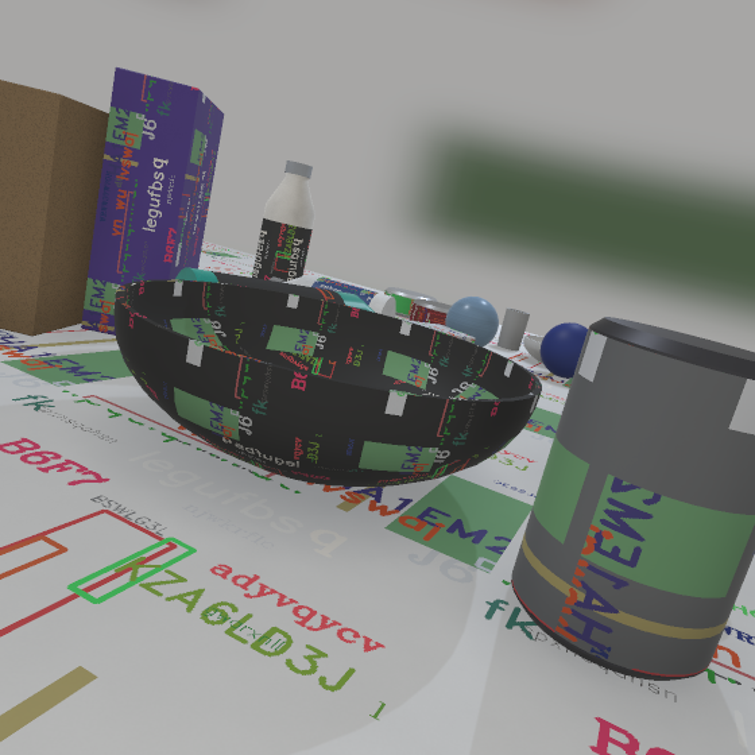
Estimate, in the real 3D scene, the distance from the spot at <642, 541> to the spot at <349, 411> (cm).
10.6 cm
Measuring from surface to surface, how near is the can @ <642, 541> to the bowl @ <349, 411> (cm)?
2.5 cm
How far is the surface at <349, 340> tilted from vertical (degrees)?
23°
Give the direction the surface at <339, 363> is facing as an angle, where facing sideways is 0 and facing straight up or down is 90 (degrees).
44°
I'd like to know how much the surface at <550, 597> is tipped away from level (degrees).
90°
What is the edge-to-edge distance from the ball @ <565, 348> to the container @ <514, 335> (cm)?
10.2 cm
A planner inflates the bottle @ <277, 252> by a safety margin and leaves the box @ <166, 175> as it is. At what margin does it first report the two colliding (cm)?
15.7 cm
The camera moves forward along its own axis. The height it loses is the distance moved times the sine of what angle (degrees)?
13°
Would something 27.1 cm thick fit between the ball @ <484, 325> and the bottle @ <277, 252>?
No
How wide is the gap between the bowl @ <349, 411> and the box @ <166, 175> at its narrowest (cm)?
8.9 cm
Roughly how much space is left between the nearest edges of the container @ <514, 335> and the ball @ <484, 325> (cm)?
7.4 cm
